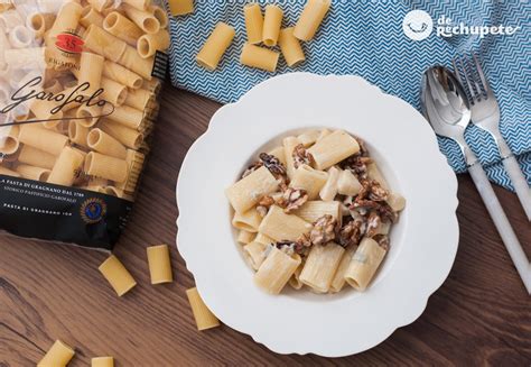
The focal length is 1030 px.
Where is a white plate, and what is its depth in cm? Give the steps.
Location: (408, 237)
Edge pixels: (217, 111), (417, 315)
Size in pixels = √((417 - 217)² + (315 - 111)²) = 286 px
Physical size ≈ 24.8 cm
Depth = focal length × physical size / size in pixels = 1030 × 24.8 / 286 = 89.3 cm
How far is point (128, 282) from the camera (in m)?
0.957
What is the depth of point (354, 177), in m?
0.884
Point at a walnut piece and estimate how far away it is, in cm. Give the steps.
Location: (269, 165)
Edge pixels: (250, 165), (285, 167)
Size in pixels = √((285 - 250)² + (167 - 165)²) = 35 px
Physical size ≈ 3.1 cm
Depth = focal length × physical size / size in pixels = 1030 × 3.1 / 35 = 91.2 cm
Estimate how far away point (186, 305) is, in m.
0.960
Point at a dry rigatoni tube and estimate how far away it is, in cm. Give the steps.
Location: (215, 46)
Edge pixels: (203, 66), (227, 25)
Size in pixels = √((227 - 203)² + (66 - 25)²) = 48 px
Physical size ≈ 4.5 cm
Depth = focal length × physical size / size in pixels = 1030 × 4.5 / 48 = 96.6 cm
